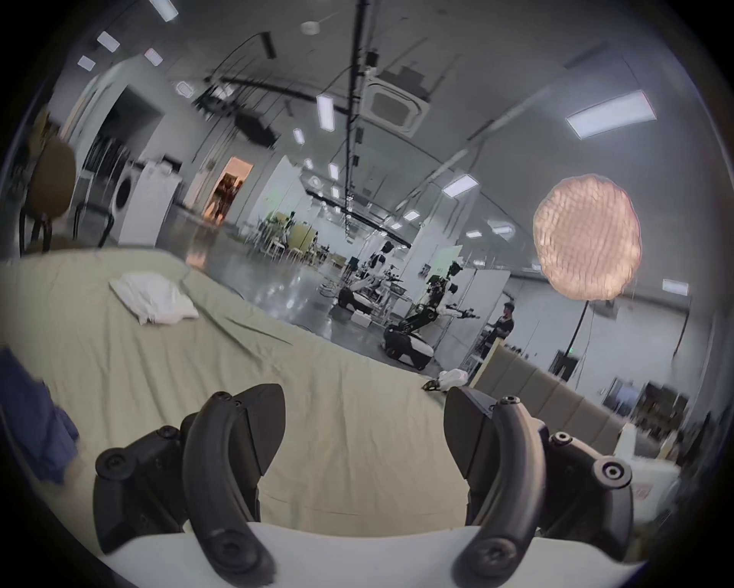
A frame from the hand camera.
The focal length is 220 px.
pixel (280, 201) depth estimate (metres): 6.31
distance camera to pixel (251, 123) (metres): 4.27
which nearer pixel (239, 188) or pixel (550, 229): pixel (550, 229)
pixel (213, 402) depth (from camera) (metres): 0.07
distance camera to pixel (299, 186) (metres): 6.39
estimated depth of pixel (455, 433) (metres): 0.09
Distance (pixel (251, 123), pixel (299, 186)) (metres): 2.67
